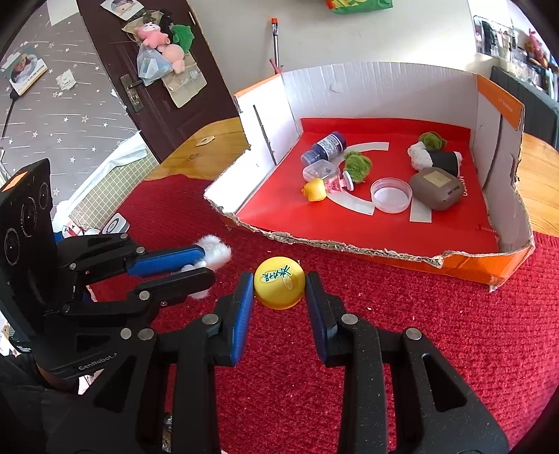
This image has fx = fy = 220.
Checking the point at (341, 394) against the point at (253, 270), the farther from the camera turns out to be the point at (253, 270).
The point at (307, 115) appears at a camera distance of 12 inches.
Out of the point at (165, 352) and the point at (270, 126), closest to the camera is the point at (165, 352).
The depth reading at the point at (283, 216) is 8 inches.
